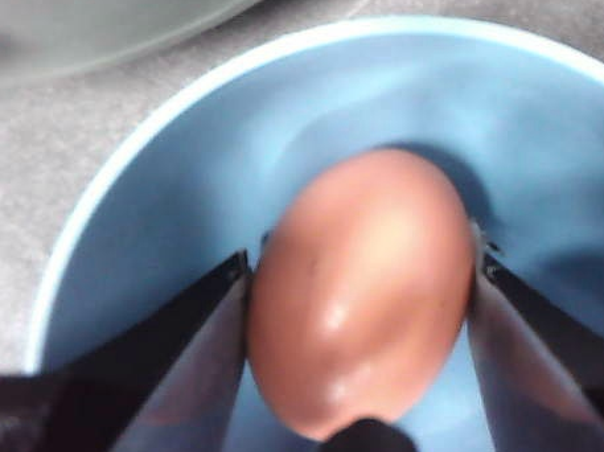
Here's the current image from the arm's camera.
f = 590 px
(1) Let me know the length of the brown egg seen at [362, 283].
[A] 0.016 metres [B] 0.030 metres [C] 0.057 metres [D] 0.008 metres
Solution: C
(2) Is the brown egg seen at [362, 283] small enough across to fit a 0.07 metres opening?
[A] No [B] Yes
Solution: B
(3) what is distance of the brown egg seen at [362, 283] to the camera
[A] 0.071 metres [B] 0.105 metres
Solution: B
